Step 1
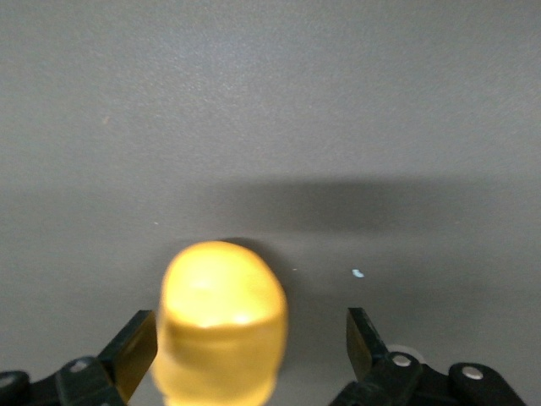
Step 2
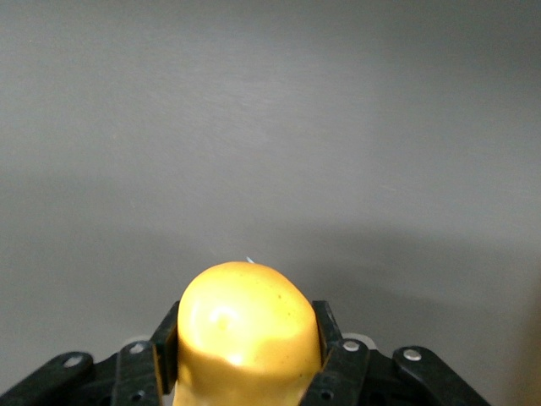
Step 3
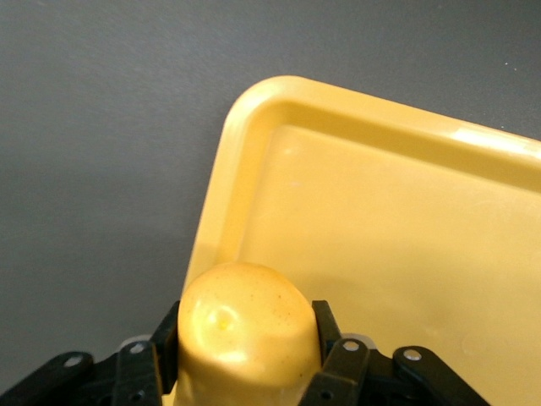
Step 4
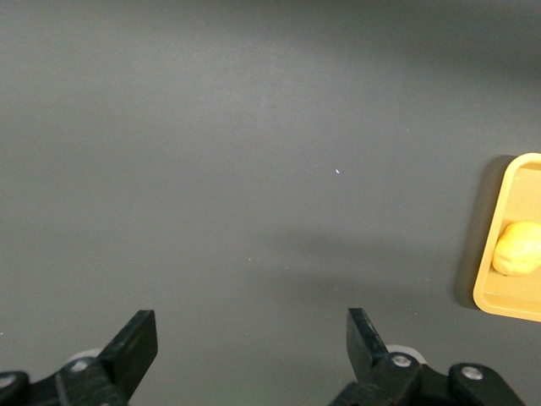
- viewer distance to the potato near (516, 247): 19.4 in.
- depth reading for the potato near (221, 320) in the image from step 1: 5.7 in.
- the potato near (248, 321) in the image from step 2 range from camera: 5.2 in.
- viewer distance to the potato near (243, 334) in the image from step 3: 5.0 in.
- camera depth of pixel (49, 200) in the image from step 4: 23.4 in.
